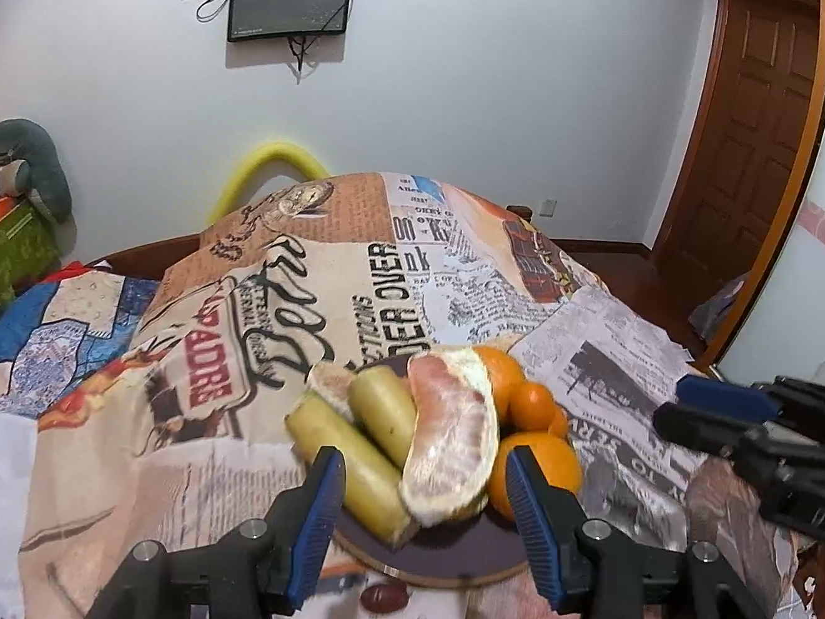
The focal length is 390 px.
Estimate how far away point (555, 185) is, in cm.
167.6
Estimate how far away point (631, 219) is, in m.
1.99
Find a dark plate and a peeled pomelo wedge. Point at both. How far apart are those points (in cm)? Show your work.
Dark plate: pixel (463, 554), depth ≈ 21.3 cm
Peeled pomelo wedge: pixel (452, 435), depth ≈ 21.6 cm
Gap across the image ≈ 7.7 cm
Depth gap = 21.6 − 21.3 = 0.3 cm
Straight-line distance = √(gap across the image² + depth gap²) = √(7.7² + 0.3²) = 7.7 cm
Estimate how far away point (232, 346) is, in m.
0.32
